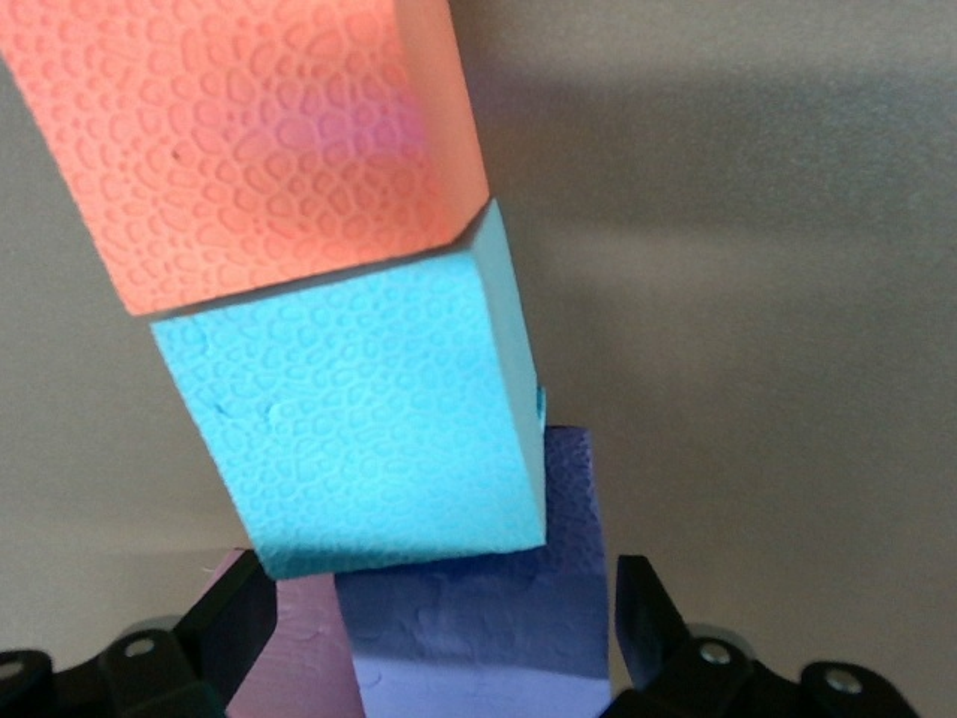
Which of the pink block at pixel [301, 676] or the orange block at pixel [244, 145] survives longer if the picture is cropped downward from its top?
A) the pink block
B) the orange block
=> A) the pink block
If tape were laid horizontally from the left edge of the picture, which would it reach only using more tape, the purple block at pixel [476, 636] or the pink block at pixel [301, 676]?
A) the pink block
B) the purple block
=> B) the purple block
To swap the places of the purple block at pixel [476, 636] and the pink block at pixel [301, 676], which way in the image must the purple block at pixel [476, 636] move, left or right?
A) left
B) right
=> A) left
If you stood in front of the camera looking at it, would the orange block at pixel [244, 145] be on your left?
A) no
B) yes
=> A) no
